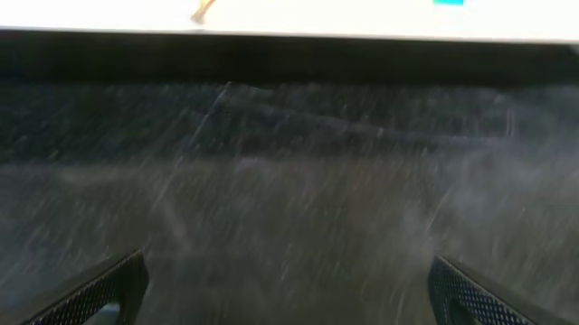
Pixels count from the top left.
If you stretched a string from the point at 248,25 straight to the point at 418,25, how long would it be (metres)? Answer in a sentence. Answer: The segment joining the point at 248,25 and the point at 418,25 has a length of 0.127 m.
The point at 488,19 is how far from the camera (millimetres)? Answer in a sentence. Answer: Seen from the camera, the point at 488,19 lies at a depth of 235 mm.
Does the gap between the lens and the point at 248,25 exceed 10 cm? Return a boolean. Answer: True
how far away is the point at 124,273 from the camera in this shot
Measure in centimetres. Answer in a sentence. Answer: In this image, the depth of the point at 124,273 is roughly 8.4 cm.
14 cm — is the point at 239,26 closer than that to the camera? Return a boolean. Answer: False
